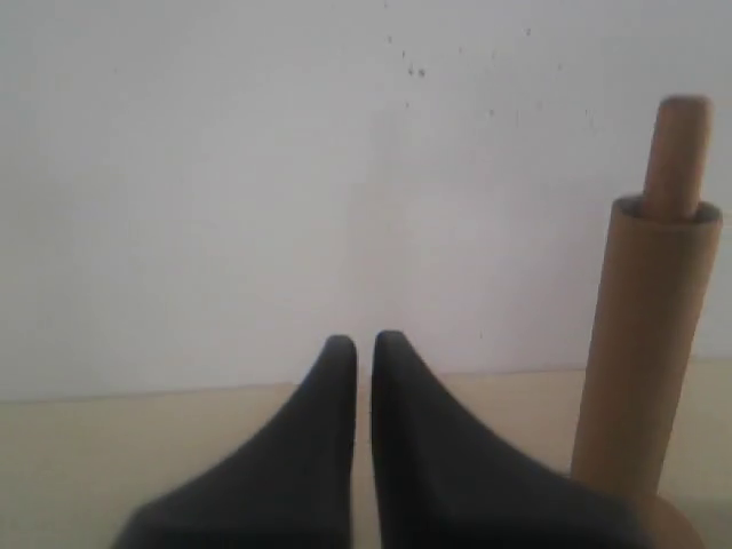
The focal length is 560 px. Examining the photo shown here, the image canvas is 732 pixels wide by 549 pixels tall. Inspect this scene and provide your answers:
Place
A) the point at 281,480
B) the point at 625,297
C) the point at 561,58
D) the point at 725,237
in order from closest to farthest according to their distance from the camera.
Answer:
the point at 281,480, the point at 625,297, the point at 561,58, the point at 725,237

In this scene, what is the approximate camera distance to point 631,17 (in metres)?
0.46

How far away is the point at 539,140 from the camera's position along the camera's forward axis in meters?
0.50

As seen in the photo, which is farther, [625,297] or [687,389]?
[687,389]

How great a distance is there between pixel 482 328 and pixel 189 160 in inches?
12.87

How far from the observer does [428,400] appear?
0.09 meters

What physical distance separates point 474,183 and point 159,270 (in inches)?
11.97

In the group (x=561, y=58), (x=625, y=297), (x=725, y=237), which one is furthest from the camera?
(x=725, y=237)

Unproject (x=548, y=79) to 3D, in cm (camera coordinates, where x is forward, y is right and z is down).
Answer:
(47.6, 15.5, -14.2)

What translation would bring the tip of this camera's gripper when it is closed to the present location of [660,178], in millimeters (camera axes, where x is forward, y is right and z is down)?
(155, 142, -66)

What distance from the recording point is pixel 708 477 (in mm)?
449

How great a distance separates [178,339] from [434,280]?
0.26m

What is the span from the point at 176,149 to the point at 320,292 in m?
0.19

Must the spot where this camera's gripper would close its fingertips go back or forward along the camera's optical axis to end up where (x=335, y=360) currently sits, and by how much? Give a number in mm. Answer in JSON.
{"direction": "back", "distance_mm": 20}

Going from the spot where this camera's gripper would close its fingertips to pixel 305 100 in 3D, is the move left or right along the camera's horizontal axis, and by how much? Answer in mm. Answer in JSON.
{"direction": "left", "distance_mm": 50}

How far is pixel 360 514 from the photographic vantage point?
438 millimetres

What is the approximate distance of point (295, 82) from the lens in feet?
1.54

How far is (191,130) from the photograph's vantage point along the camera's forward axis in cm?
48.2

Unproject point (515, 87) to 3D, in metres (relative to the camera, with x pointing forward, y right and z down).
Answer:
(0.477, 0.128, -0.136)

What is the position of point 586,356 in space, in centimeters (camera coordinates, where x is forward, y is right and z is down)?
(59.6, 23.4, 11.3)

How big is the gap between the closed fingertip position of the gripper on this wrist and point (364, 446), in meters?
0.41

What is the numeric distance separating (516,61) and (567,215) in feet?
0.50

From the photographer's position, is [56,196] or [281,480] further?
[56,196]

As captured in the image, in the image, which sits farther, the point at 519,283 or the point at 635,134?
the point at 519,283

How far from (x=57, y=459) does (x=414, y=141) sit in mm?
429

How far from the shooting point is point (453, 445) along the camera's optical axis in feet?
0.24

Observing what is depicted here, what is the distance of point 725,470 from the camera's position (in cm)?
45.4
